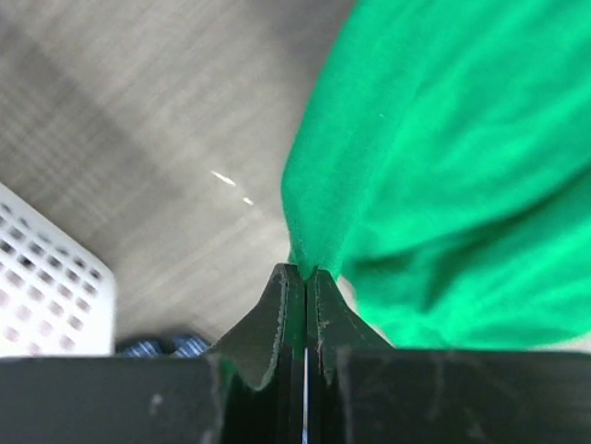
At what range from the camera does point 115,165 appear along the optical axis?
243 mm

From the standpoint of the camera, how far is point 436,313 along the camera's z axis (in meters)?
0.257

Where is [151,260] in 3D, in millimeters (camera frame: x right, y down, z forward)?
(-82, 22, 276)

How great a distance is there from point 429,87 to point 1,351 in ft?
0.651

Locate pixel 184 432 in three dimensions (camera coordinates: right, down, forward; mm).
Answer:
(-7, 14, 31)

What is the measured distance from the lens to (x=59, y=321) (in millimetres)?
206

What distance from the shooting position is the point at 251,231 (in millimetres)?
264

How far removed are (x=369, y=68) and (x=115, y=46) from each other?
113mm

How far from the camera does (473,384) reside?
0.033 meters

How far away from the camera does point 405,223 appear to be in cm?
24.3

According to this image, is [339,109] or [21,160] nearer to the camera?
[339,109]

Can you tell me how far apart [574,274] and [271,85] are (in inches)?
7.55

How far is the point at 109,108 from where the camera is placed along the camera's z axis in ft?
0.745

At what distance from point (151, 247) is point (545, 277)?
21.9 centimetres

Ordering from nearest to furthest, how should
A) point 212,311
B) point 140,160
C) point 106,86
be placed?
point 106,86
point 140,160
point 212,311

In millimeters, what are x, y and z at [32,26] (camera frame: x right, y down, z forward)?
(-115, -85, 208)

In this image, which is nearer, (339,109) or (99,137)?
(339,109)

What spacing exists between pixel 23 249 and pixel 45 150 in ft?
0.173

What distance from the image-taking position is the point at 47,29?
0.683ft

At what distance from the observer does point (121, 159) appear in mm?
242

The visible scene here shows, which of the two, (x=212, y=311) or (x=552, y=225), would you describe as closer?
(x=552, y=225)

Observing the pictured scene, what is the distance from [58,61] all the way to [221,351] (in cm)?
19.0

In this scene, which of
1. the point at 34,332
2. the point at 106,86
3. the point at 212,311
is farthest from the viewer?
the point at 212,311
